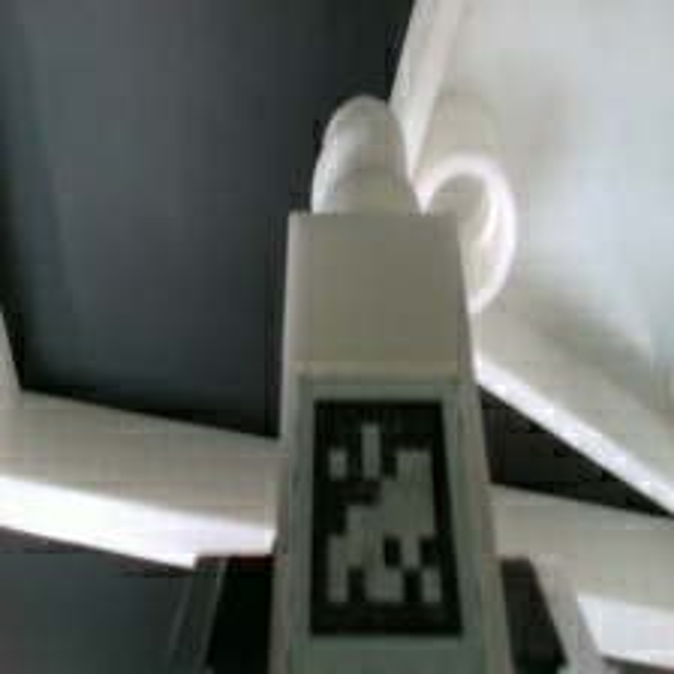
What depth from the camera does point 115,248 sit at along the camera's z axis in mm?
193

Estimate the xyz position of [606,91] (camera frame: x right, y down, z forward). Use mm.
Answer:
(86, -44, 155)

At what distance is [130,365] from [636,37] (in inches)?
8.12

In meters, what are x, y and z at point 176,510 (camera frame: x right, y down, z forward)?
(-0.069, 0.042, 0.200)

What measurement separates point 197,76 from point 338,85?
0.163ft

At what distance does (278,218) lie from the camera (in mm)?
183

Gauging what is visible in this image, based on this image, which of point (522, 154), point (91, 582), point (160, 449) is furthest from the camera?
point (91, 582)

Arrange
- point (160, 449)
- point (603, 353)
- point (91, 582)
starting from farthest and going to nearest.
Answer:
point (91, 582) > point (160, 449) > point (603, 353)

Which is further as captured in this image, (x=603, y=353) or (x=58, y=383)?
(x=58, y=383)

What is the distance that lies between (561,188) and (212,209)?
0.420ft

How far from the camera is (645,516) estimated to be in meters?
0.217

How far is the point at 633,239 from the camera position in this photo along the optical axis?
17.1 centimetres

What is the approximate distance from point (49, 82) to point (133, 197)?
0.035 metres

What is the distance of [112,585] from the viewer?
26.9 centimetres

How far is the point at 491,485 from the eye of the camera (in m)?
0.219

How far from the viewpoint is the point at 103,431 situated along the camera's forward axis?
214 mm

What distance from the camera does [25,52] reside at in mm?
169

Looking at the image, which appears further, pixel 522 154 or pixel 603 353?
pixel 603 353

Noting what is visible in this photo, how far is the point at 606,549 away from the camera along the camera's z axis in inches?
8.17

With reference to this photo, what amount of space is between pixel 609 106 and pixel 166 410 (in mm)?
191

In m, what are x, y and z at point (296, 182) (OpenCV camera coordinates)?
(-0.017, -0.031, 0.177)

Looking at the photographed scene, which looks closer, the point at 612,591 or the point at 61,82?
the point at 61,82

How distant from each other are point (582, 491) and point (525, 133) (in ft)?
0.348
